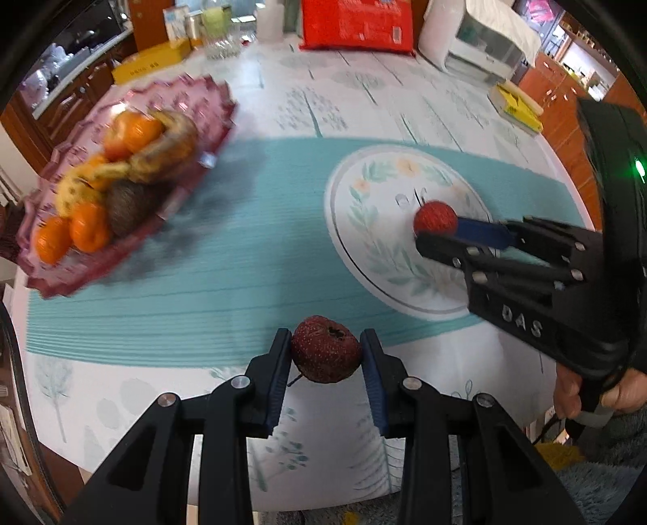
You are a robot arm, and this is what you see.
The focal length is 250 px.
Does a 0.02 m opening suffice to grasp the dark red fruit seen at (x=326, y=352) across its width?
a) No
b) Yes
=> a)
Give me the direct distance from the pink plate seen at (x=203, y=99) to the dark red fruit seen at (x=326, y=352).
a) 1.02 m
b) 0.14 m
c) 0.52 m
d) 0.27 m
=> d)
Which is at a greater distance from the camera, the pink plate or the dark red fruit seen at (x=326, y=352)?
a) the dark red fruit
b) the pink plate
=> b)
